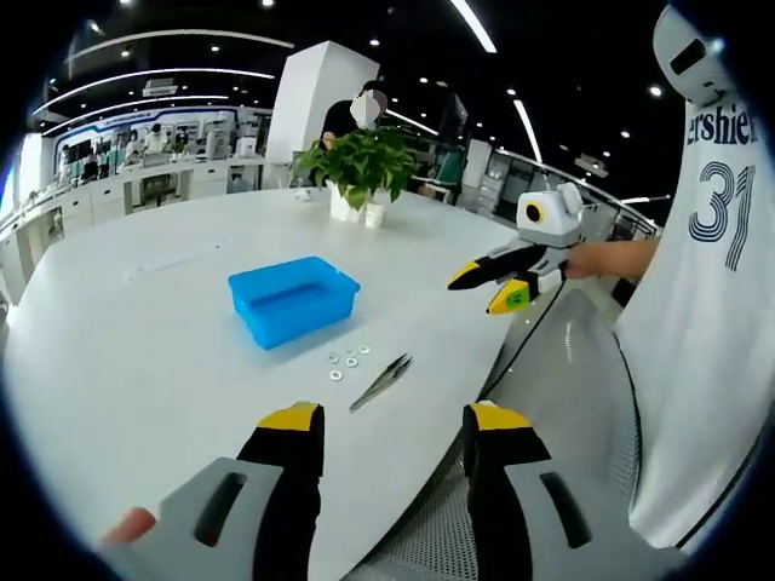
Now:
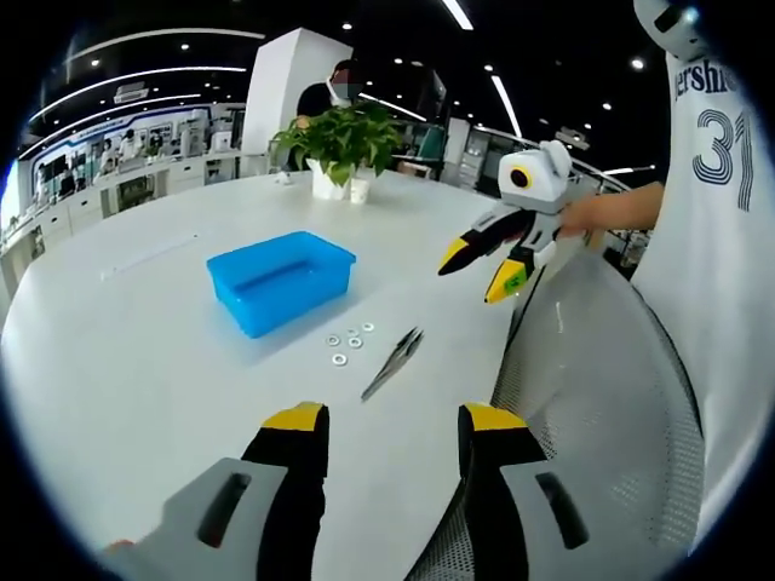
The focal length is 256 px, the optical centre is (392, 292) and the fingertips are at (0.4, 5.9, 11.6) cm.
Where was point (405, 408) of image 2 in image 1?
[386, 422]
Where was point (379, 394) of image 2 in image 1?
[367, 408]
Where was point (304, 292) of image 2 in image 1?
[312, 313]
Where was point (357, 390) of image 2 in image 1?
[347, 402]
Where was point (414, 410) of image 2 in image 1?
[395, 425]
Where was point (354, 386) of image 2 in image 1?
[345, 399]
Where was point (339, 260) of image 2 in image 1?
[345, 288]
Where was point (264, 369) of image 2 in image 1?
[269, 380]
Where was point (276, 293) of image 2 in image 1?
[286, 315]
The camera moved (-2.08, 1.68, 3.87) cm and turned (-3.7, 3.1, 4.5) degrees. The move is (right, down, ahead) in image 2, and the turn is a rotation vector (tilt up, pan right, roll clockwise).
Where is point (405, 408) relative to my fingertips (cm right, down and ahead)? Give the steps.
Match in image 1: (386, 422)
Lens distortion: small
With the camera's turn undone = (386, 422) rotated by (3.7, -3.1, -4.5) degrees = (382, 403)
Shift in x = 382 - 405 = -23 px
Pixels from centre = 382 - 392 = -10 px
Depth = (focal length · move right - pixels from centre · move ahead) / shift = (256 · (-2.08) - (-10) · 3.87) / (-23) = (-532.48 - (-38.7)) / (-23) = -493.78 / (-23) = 21.5 cm
Right of the camera ≈ 1.2 cm
Down from the camera ≈ 10.4 cm
From the fingertips = (right, down, depth) - fingertips = (1.2, 10.4, 21.5) - (0.4, 5.9, 11.6) = (0.8, 4.5, 9.9) cm
If I closed now, would that point be between the fingertips? no
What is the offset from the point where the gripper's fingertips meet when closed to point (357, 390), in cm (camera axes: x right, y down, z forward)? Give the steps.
Match in image 1: (347, 402)
Lens distortion: too large to triangulate
Estimated depth ≈ 21.9 cm
Right of the camera ≈ -3.1 cm
Down from the camera ≈ 8.9 cm
From the fingertips = (right, down, depth) - fingertips = (-3.1, 8.9, 21.9) - (0.4, 5.9, 11.6) = (-3.5, 3.0, 10.3) cm
If I closed now, would that point be between the fingertips? no
